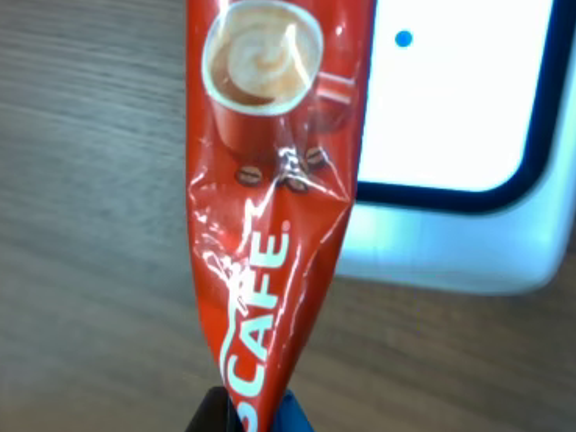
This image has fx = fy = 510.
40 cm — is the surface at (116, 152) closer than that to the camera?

yes

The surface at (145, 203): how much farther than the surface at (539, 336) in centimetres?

3.3

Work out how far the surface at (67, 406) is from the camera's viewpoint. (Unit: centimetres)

22.0

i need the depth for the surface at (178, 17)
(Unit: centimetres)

21.8

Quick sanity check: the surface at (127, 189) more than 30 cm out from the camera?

no

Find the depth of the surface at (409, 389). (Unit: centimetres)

19.1

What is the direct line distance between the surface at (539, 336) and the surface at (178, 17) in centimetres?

19.0

